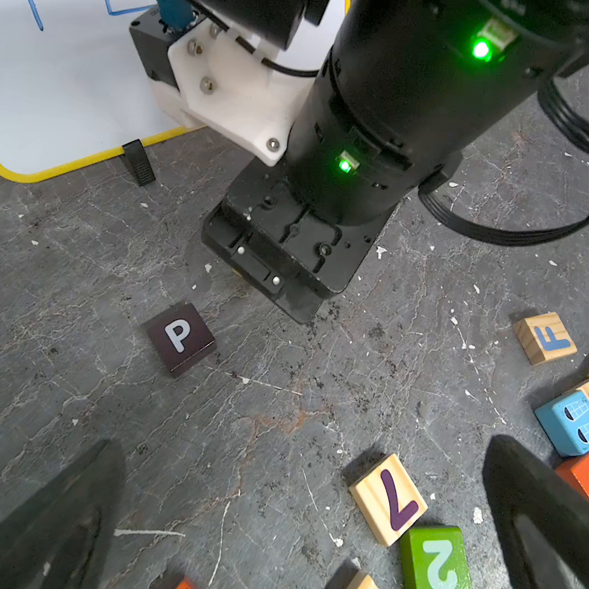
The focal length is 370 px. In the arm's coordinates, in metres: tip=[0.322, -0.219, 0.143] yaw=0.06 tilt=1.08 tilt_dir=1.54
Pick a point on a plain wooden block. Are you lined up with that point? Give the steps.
Plain wooden block: pixel (543, 337)
Spot straight below the gripper: (267, 497)
Gap right in the image ≈ 0.191 m
Gap up in the image ≈ 0.091 m
Image right, in the arm's axes = (cos(yaw), sin(yaw)) = (cos(0.06), sin(0.06)) = (0.998, 0.060)
Image up, in the arm's axes = (-sin(yaw), cos(yaw)) = (-0.060, 0.998)
Move = gap right · image right + gap up · image up = 0.191 · (0.998, 0.060) + 0.091 · (-0.060, 0.998) = (0.185, 0.102) m
Target = tip + move = (0.322, -0.219) + (0.185, 0.102) = (0.507, -0.117) m
Distance to move = √(0.185² + 0.102²) = 0.211 m
Lined up (within 0.02 m)? 0.211 ≥ 0.02, so no
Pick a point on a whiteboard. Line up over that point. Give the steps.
Whiteboard: pixel (19, 9)
Spot straight below the gripper: (267, 497)
Gap right in the image ≈ -0.158 m
Gap up in the image ≈ 0.214 m
Image right, in the arm's axes = (cos(yaw), sin(yaw)) = (cos(0.06), sin(0.06)) = (0.998, 0.060)
Image up, in the arm's axes = (-sin(yaw), cos(yaw)) = (-0.060, 0.998)
Move = gap right · image right + gap up · image up = -0.158 · (0.998, 0.060) + 0.214 · (-0.060, 0.998) = (-0.171, 0.204) m
Target = tip + move = (0.322, -0.219) + (-0.171, 0.204) = (0.151, -0.015) m
Distance to move = √((-0.171)² + 0.204²) = 0.266 m
Lined up before moving (within 0.02 m)? 0.266 ≥ 0.02, so no
